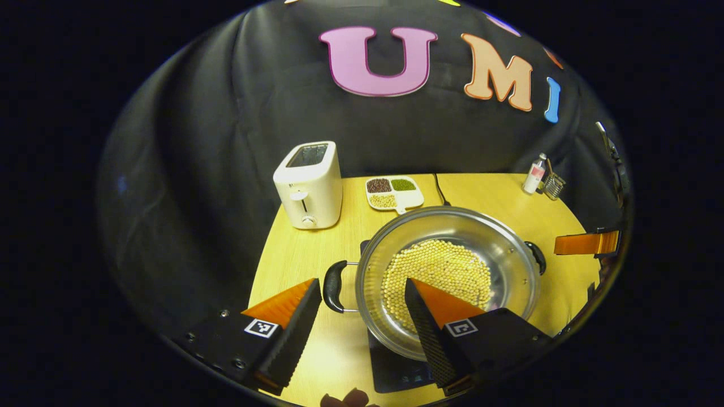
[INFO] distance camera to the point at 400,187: 20.9 inches
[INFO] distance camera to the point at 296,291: 4.3 inches
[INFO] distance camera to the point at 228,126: 14.6 inches
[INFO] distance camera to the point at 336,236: 15.8 inches
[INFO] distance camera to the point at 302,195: 13.1 inches
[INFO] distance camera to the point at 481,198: 19.7 inches
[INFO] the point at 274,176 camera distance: 12.8 inches
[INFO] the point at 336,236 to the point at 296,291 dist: 11.5 inches
